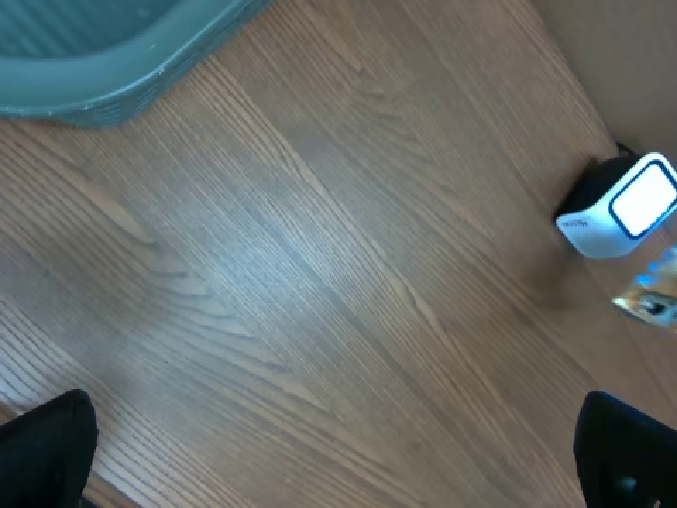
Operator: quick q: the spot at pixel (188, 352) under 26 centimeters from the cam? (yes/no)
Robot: no
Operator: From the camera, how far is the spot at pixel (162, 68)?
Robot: 15.9 centimeters
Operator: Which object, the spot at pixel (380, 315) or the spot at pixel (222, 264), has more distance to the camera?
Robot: the spot at pixel (380, 315)
